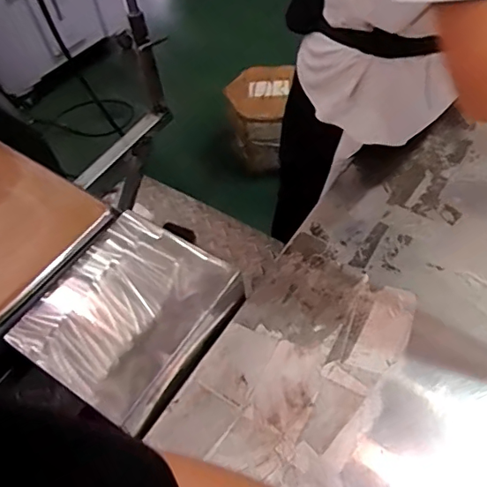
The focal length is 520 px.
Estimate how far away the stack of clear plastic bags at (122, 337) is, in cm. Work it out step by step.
Endpoints: (184, 241), (69, 390)
Actual span ≈ 24.4 cm
Apparent span = √((184 - 69)² + (390 - 241)²) = 188 px
Depth = focal length · actual span / apparent span = 520 · 24.4 / 188 = 67.5 cm
